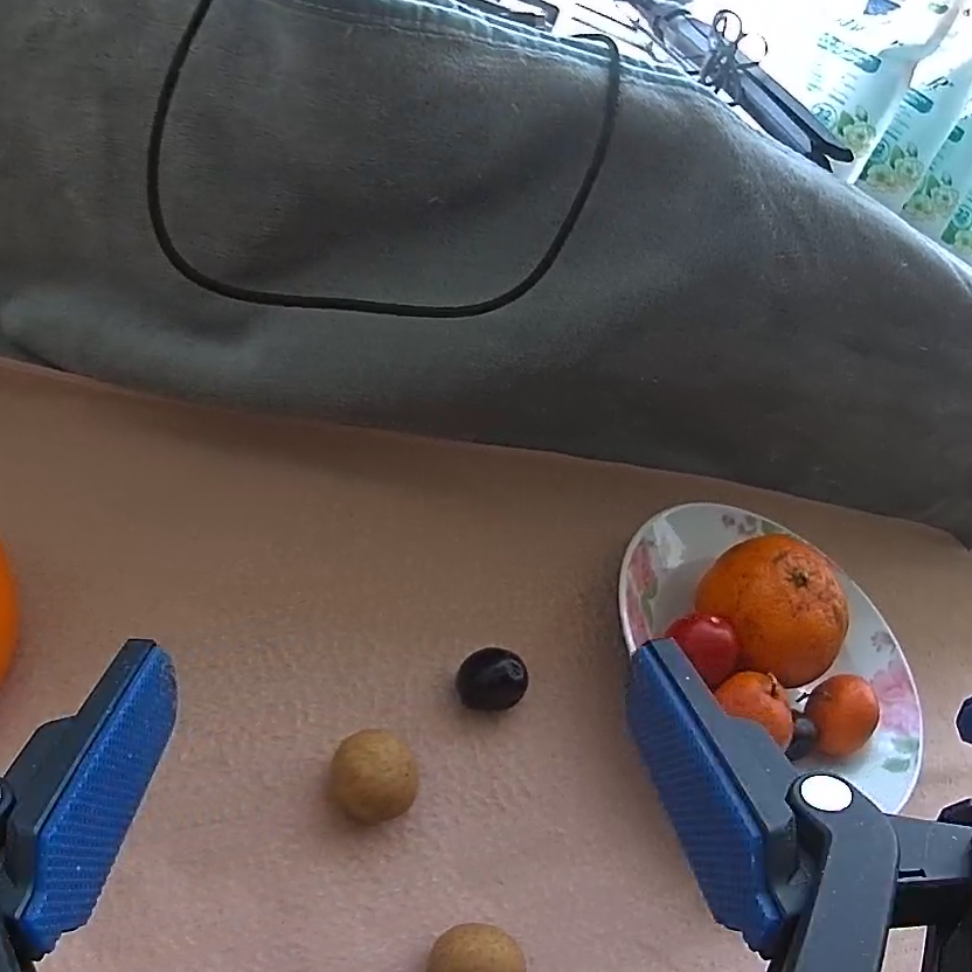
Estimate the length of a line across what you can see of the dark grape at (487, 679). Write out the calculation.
Real span ≈ 2.6 cm
Opposite edges: (455, 679), (528, 679)
Span in pixels = 528 - 455 = 73 px
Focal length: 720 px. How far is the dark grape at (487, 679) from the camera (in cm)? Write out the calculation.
Distance = focal length * real span / span in pixels = 720 * 2.6 / 73 = 25.6 cm
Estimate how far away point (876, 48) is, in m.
0.373
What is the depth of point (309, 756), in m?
0.215
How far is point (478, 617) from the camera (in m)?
0.278
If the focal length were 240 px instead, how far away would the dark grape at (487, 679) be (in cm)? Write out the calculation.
Distance = focal length * real span / span in pixels = 240 * 2.6 / 73 = 8.5 cm
